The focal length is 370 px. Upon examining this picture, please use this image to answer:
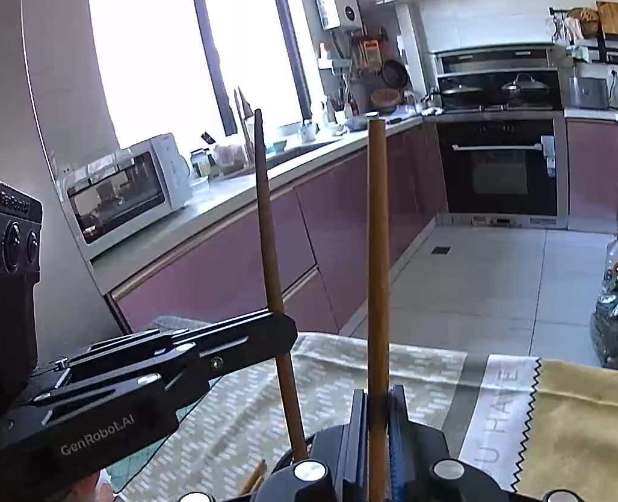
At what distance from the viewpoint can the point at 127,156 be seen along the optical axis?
0.957 metres

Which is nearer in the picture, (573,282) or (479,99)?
(573,282)

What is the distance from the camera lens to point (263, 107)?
216.7 cm

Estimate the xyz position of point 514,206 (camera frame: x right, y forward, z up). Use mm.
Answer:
(1307, 2121, 332)

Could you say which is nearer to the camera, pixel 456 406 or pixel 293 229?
pixel 456 406

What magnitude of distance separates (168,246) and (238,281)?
0.860 feet

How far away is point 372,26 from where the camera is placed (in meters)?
2.548

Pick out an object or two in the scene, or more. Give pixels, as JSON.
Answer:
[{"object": "lighter chopstick", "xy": [378, 254]}]

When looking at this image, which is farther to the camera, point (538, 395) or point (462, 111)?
point (462, 111)

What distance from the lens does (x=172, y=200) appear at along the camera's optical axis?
1070 millimetres

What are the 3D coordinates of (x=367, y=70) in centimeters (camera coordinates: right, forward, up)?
(38.5, 258.2, 139.8)

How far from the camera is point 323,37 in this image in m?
2.277

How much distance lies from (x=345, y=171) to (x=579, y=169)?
4.783 feet

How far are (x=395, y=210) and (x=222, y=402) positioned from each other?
5.761 ft

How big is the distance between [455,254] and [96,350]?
2139 mm

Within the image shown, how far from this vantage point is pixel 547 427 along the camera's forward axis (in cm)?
22.3

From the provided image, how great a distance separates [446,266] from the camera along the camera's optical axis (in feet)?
6.450

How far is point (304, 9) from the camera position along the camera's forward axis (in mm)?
2122
